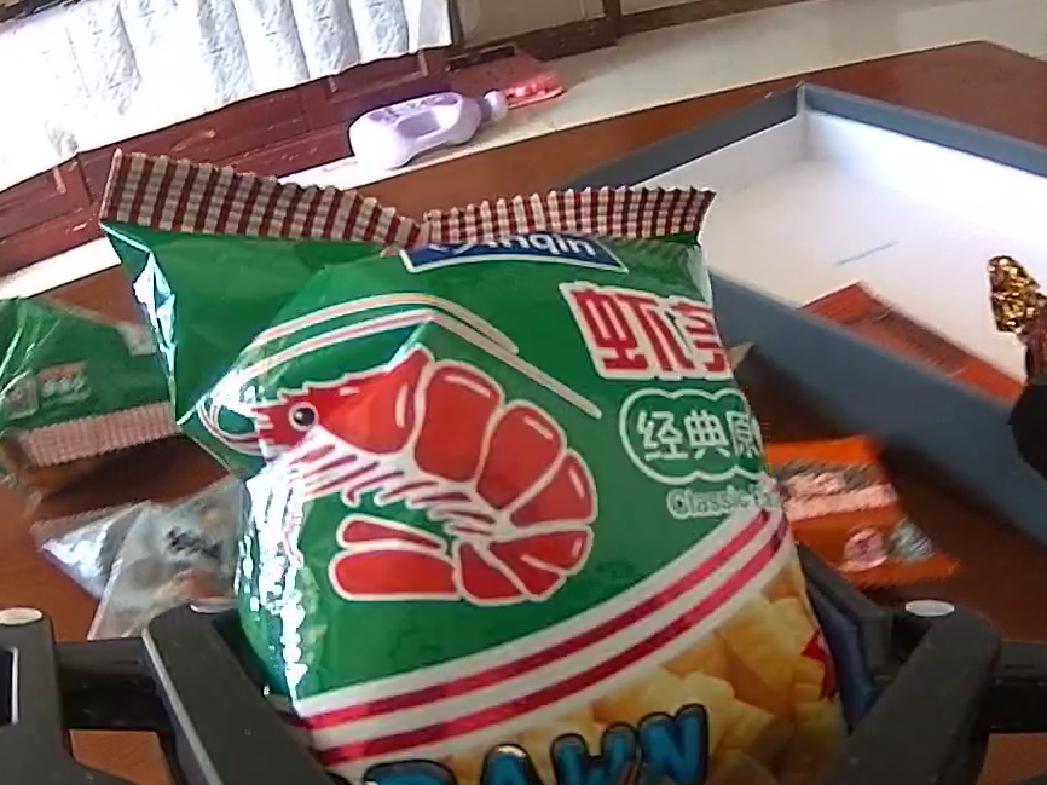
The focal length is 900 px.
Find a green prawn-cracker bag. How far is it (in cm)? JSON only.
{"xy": [519, 566], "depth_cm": 8.3}
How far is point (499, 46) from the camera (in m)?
2.235
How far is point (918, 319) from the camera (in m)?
0.328
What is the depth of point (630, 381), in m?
0.098
